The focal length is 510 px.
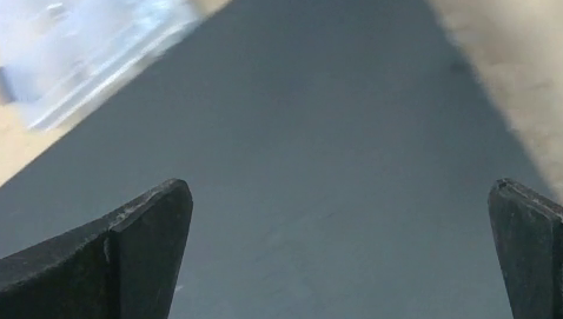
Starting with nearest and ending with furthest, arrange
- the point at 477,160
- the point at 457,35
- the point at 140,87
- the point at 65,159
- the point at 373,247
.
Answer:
the point at 477,160 → the point at 373,247 → the point at 457,35 → the point at 140,87 → the point at 65,159

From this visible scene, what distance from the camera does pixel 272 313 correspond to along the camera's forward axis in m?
0.27

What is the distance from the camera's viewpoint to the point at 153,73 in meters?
0.30

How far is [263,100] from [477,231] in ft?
0.41

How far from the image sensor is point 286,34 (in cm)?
26.1

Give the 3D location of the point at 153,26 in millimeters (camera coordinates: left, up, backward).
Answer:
(73, 77, -303)

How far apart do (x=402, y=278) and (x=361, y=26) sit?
0.12 meters

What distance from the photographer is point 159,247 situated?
0.13 meters

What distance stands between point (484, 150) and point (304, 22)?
0.11 metres

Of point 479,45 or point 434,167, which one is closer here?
point 434,167

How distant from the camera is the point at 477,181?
222mm

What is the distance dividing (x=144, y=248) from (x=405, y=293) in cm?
15.4

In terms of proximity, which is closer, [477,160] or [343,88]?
[477,160]

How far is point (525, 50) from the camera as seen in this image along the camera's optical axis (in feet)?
0.82

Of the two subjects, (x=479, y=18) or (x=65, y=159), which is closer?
(x=479, y=18)

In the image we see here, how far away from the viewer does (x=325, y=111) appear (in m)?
0.25

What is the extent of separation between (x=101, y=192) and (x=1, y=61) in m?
0.12

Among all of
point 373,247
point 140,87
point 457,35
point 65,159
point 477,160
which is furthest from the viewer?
point 65,159

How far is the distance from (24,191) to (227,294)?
0.516 ft

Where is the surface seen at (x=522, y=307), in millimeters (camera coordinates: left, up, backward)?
(-58, -36, -119)

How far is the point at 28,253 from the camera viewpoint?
0.10 metres

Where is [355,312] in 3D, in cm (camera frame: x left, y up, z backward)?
(-3.6, -7.4, -25.0)

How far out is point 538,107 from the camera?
0.25 meters
